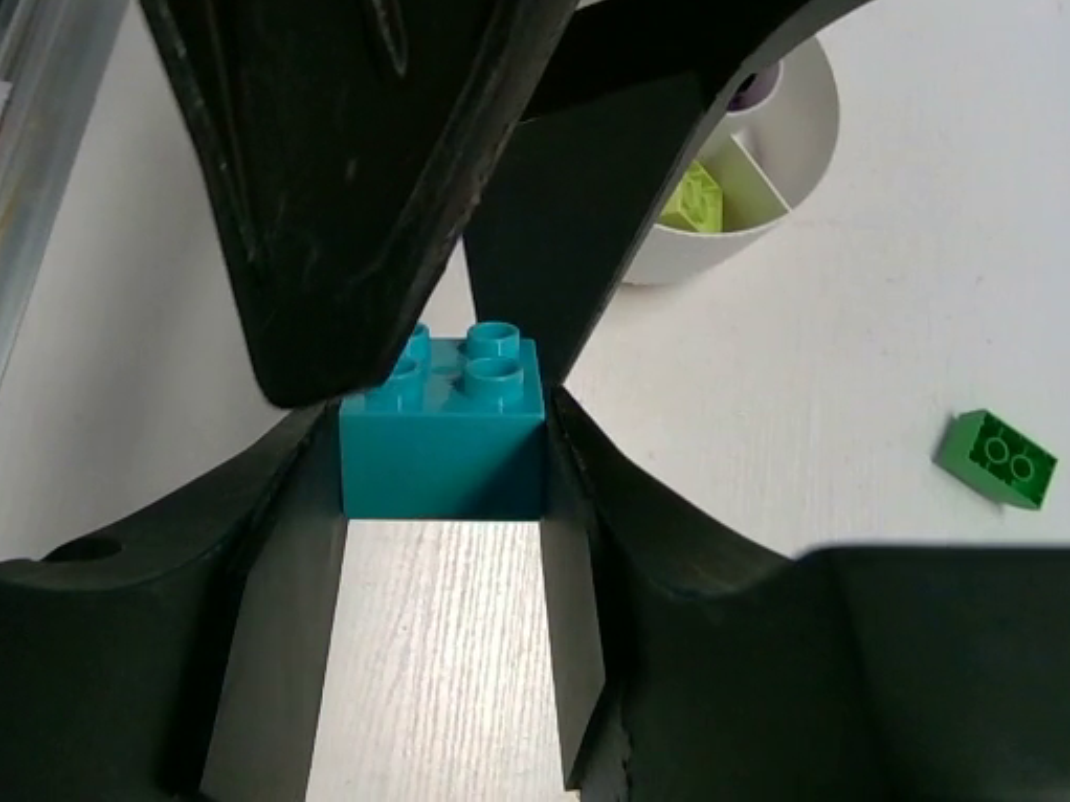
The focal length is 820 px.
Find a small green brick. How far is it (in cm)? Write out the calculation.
Position in the image: (981, 451)
Opposite edges: (980, 490), (1017, 432)
Span in the image = √((1017 - 980)² + (490 - 432)²) = 69 px
Real span ≈ 3.8 cm
Distance = focal length · real span / span in the image = 820 · 3.8 / 69 = 45.2 cm
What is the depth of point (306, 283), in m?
0.086
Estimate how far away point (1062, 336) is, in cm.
47.5
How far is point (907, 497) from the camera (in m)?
0.429
